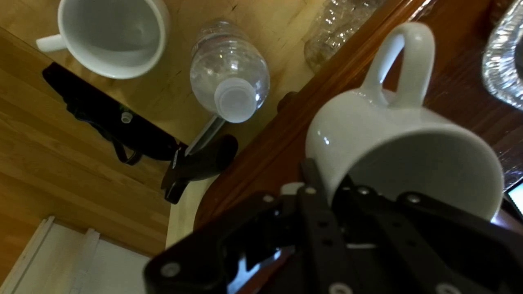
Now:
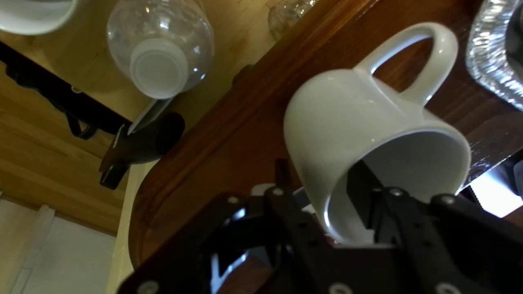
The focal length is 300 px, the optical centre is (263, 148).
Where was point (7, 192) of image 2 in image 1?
[58, 217]
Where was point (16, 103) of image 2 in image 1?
[70, 135]
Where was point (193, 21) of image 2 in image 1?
[253, 60]
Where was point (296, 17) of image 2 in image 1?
[329, 49]
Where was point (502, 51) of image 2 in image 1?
[513, 71]
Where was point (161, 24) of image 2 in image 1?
[232, 66]
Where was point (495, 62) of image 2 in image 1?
[509, 79]
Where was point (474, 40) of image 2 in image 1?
[487, 63]
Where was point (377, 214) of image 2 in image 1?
on the gripper
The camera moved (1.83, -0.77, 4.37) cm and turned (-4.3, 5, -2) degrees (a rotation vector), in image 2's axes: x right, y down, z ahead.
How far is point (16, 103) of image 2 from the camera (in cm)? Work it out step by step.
In image 1: (70, 135)
Lens distortion: small
With the camera's turn undone = (70, 135) rotated by (4.3, -5, 2) degrees = (30, 103)
Disparity in x = 30 − 16 = 14 px
Pixels from centre = 30 − 263 = -233 px
Depth = (focal length × move right − pixels from centre × move ahead) / disparity = (300 × 1.83 − (-233) × 4.37) / 14 = (549 − (-1018.21)) / 14 = 1567.21 / 14 = 111.9 cm
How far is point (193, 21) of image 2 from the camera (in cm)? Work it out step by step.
In image 1: (253, 60)
Lens distortion: small
With the camera's turn undone = (253, 60) rotated by (4.3, -5, 2) degrees = (230, 34)
Disparity in x = 230 − 193 = 37 px
Pixels from centre = 230 − 263 = -33 px
Depth = (focal length × move right − pixels from centre × move ahead) / disparity = (300 × 1.83 − (-33) × 4.37) / 37 = (549 − (-144.21)) / 37 = 693.21 / 37 = 18.7 cm
